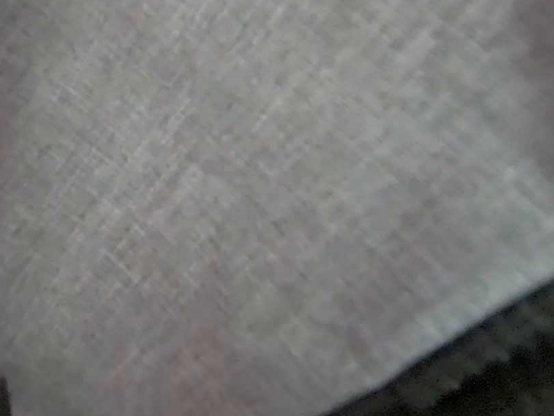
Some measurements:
Which is closer: the surface at (56, 346), the surface at (368, 10)?
Looks like the surface at (368, 10).
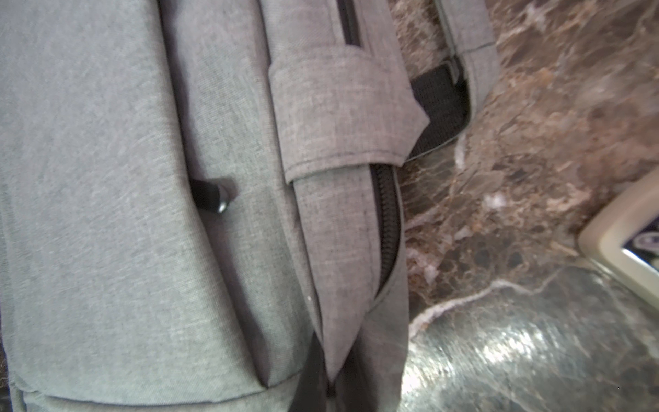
Which is closer: the surface at (496, 120), the surface at (288, 164)?
Looks like the surface at (288, 164).
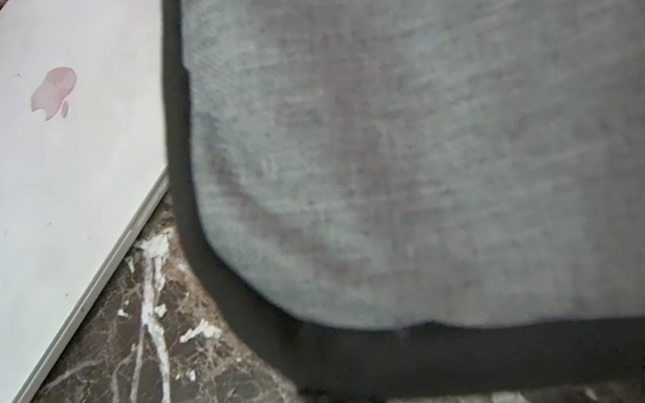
Which is closer: the surface at (455, 147), the surface at (224, 345)?
Looks like the surface at (455, 147).
